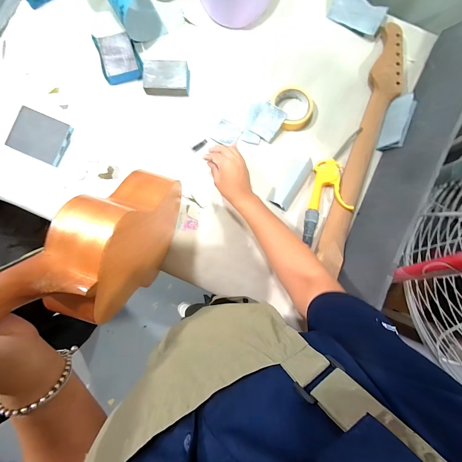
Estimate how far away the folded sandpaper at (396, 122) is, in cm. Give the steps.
Opposite edges: (406, 94), (387, 150)
Physical span ≈ 13.0 cm
Span in the image = √((406 - 387)² + (150 - 94)²) = 59 px
Focal length ≈ 230 px
Distance from the camera = focal length × physical span / span in the image = 230 × 13.0 / 59 = 50.7 cm
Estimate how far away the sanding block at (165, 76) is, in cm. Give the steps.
Opposite edges: (142, 78), (189, 78)
Physical span ≈ 11.0 cm
Span in the image = 189 - 142 = 47 px
Distance from the camera = focal length × physical span / span in the image = 230 × 11.0 / 47 = 53.8 cm
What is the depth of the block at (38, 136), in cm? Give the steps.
Opposite edges: (12, 125), (67, 148)
Physical span ≈ 13.3 cm
Span in the image = √((67 - 12)² + (148 - 125)²) = 60 px
Distance from the camera = focal length × physical span / span in the image = 230 × 13.3 / 60 = 51.0 cm
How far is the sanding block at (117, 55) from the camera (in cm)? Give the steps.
Opposite edges: (112, 35), (127, 82)
Physical span ≈ 11.6 cm
Span in the image = √((127 - 112)² + (82 - 35)²) = 49 px
Distance from the camera = focal length × physical span / span in the image = 230 × 11.6 / 49 = 54.4 cm
